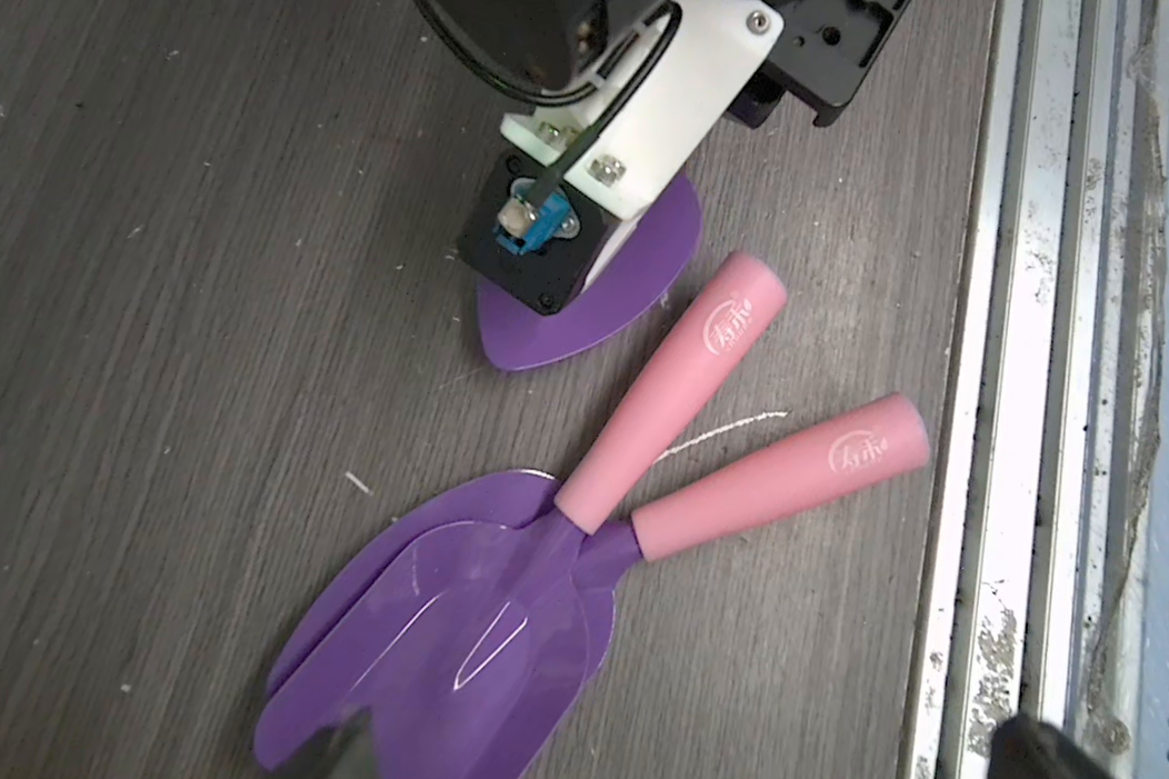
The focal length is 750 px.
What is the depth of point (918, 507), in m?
0.278
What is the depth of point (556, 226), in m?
0.193
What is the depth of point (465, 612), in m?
0.224
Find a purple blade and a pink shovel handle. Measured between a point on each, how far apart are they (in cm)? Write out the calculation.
Purple blade: at (520, 338), depth: about 25.0 cm
Pink shovel handle: at (735, 306), depth: about 24.3 cm
Gap across the image: about 7.2 cm
Depth gap = 25.0 - 24.3 = 0.7 cm
Total distance = sqrt(gap across the image^2 + depth gap^2) = sqrt(7.2^2 + 0.7^2) = 7.2 cm
